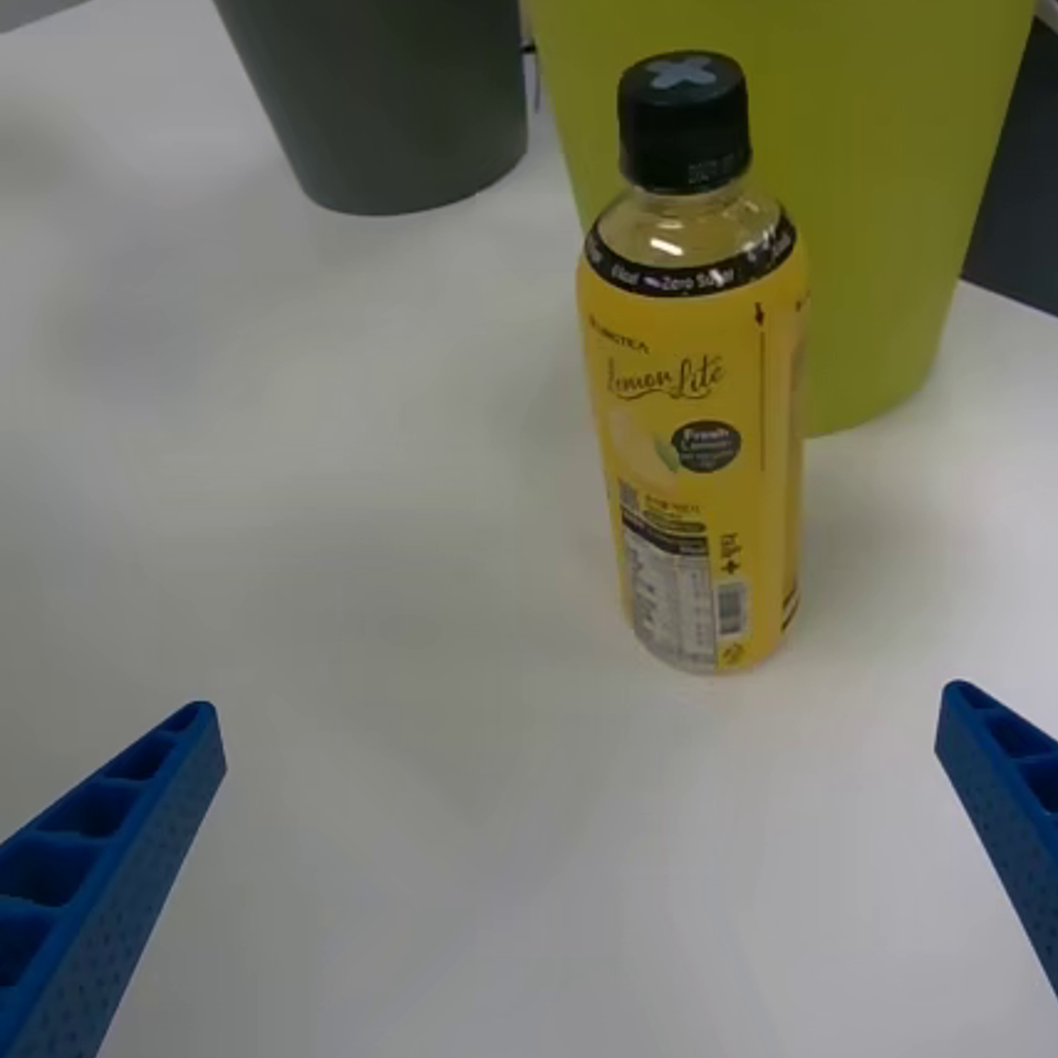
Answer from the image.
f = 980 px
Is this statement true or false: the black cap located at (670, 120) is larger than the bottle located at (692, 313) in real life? false
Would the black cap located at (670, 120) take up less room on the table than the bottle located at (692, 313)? yes
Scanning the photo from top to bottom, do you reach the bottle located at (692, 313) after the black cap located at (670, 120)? yes
